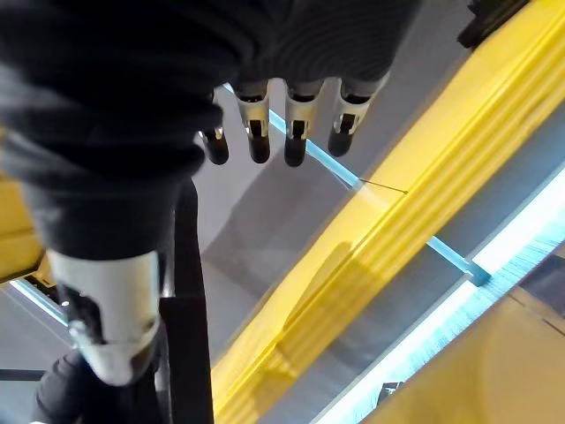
Give the depth of the spot at (503, 96) relative to the camera. Answer in a sentence.
From the lens, the spot at (503, 96) is about 25.8cm away.

Of the two, the spot at (121, 299) and the spot at (199, 64), which is closest to the camera? Answer in a sentence.
Checking the spot at (121, 299) against the spot at (199, 64), the one with less depth is the spot at (199, 64).

For this image, determine the depth of the spot at (338, 46). Answer in a sentence.
The distance from the camera to the spot at (338, 46) is 7.5cm.

I want to know how far the spot at (113, 333) is from the camera. Answer in a sentence.
The spot at (113, 333) sits 7.6cm from the camera.

What's the distance from my viewpoint to the spot at (237, 78)? Answer in a sentence.
Measured from the camera, the spot at (237, 78) is 7.9cm away.

